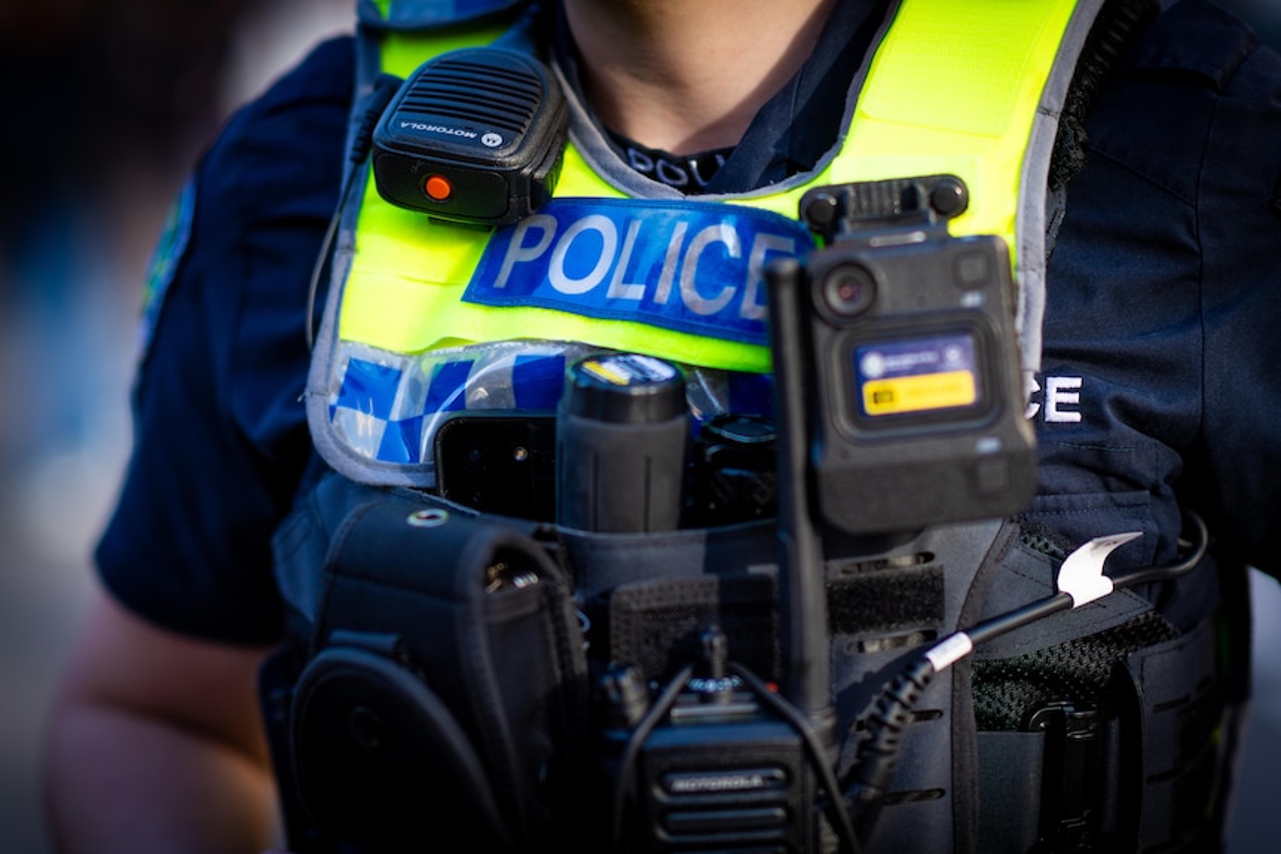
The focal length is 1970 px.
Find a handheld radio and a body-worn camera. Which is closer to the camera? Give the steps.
Handheld radio: pixel (473, 138), depth: about 75.6 cm
Body-worn camera: pixel (905, 360), depth: about 63.6 cm
Comparison: 63.6 < 75.6
Closer to the camera: body-worn camera
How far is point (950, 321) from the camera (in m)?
0.635
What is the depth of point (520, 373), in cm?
74.3
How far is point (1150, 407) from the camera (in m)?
0.710
